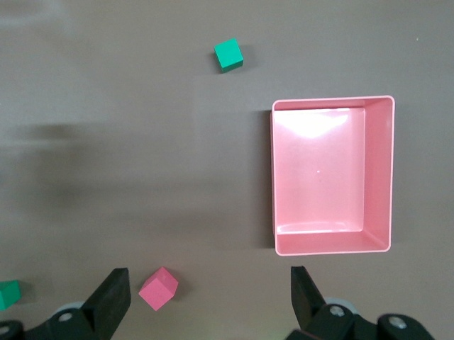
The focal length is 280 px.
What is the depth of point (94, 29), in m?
0.62
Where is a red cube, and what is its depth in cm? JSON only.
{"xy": [157, 288], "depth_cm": 62.8}
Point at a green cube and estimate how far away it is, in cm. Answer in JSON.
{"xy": [229, 54], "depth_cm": 57.8}
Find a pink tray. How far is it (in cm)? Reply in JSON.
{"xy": [379, 171], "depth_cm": 59.7}
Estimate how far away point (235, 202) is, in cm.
66.7
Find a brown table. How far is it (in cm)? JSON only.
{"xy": [127, 156], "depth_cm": 65.6}
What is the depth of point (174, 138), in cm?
65.0
